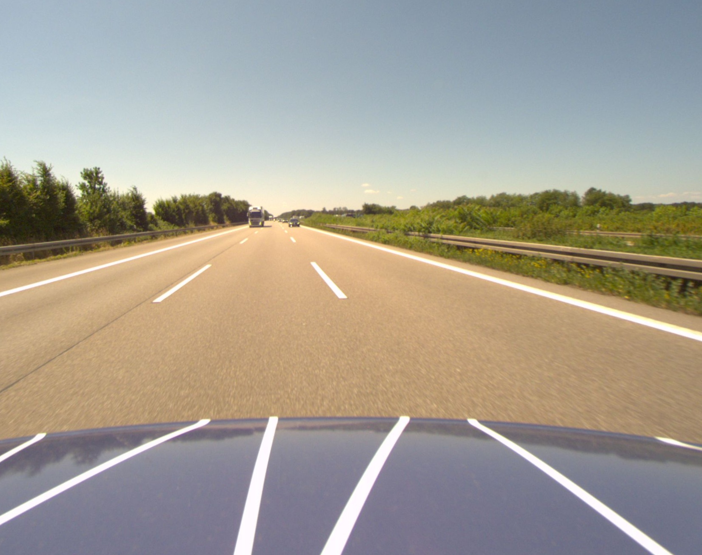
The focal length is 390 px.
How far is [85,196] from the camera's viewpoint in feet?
81.7

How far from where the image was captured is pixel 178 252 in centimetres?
1861

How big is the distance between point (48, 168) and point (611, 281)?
24769 mm

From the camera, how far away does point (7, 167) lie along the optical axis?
15.8 metres

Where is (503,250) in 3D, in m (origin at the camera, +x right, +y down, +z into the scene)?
(4.02, -0.84, 11.82)

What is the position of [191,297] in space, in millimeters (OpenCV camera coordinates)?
(-3445, 454, 7898)

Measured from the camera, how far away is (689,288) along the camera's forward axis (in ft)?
23.1

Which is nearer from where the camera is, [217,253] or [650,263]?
[650,263]

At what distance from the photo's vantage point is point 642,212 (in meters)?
42.9

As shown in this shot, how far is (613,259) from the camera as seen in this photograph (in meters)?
8.30

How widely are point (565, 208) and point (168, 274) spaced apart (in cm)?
5310

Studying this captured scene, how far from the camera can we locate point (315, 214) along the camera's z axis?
70.4m

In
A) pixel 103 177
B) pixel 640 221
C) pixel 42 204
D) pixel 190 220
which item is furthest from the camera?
pixel 190 220

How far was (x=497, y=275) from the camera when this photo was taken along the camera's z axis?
36.1 feet

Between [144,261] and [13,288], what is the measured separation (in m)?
5.99

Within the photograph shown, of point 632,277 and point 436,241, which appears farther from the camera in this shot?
point 436,241

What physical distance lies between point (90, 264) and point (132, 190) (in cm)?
2346

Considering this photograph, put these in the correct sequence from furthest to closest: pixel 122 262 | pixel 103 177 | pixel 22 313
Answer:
pixel 103 177 > pixel 122 262 > pixel 22 313

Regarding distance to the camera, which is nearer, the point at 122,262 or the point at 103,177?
the point at 122,262

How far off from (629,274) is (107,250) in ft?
72.0

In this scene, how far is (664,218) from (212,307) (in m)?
44.4

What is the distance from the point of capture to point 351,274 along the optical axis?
11.2m

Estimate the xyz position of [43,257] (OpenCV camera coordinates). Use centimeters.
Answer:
(-1546, -82, 1683)
